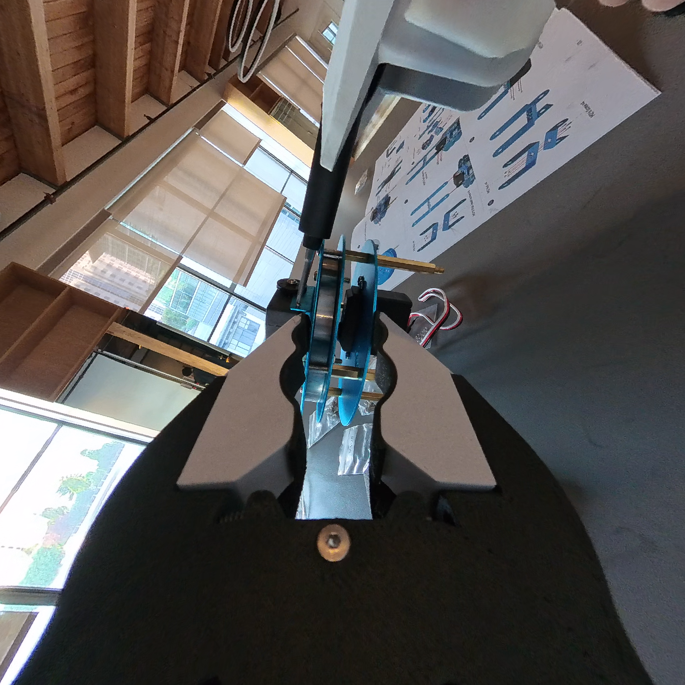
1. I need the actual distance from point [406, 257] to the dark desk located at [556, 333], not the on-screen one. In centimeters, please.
It comes to 18.7 centimeters.
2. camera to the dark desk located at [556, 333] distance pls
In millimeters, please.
148 millimeters.
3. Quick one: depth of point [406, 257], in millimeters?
308 millimeters from the camera.
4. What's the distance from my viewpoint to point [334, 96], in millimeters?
It's 104 millimeters away.
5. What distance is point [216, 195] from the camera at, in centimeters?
It's about 441.7 centimeters away.
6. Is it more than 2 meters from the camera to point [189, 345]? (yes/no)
Yes.
